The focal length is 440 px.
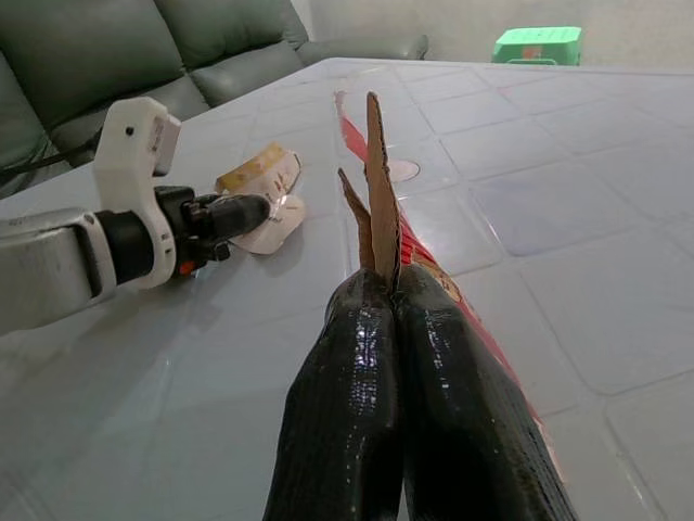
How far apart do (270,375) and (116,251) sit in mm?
118

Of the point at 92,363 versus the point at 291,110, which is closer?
the point at 92,363

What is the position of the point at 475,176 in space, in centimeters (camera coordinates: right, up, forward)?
(11.3, 6.8, 38.1)

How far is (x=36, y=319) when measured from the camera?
22.5 centimetres

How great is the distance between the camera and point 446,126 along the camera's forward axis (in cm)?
48.7

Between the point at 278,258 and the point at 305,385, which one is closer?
the point at 305,385

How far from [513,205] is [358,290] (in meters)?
0.28

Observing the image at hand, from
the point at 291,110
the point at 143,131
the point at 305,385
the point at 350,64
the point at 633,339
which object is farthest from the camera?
the point at 350,64

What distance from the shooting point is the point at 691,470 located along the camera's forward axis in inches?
6.50

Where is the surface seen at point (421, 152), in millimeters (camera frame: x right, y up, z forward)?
(76, 102, 439)

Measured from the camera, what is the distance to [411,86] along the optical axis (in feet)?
2.10

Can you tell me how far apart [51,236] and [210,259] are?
10.1 cm

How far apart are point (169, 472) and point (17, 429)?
0.10 meters

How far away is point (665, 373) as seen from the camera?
19.9cm

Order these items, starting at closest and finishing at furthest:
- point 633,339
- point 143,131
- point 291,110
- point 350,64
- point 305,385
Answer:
point 305,385, point 633,339, point 143,131, point 291,110, point 350,64

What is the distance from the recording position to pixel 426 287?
0.269 feet

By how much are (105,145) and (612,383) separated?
1.013 feet

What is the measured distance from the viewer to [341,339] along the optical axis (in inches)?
2.60

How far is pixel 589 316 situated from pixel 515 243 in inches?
2.95

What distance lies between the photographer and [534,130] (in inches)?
17.47

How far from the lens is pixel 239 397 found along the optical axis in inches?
8.83

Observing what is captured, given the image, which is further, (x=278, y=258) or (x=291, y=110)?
(x=291, y=110)

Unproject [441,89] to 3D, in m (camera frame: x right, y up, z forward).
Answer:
(0.133, 0.226, 0.602)
